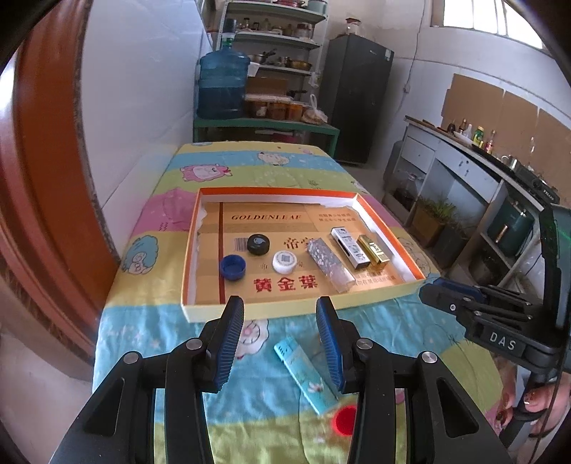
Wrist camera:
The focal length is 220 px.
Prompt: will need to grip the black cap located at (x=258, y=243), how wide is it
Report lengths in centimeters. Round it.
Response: Probably around 3 centimeters.

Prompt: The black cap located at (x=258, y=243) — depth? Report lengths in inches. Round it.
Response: Approximately 11 inches.

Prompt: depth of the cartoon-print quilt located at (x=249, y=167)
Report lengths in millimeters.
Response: Around 517 millimeters.

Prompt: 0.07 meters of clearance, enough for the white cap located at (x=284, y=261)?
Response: Yes.

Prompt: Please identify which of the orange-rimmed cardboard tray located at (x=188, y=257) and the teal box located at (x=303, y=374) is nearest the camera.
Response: the teal box

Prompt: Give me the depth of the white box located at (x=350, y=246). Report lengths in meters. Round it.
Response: I'd say 0.31 meters.

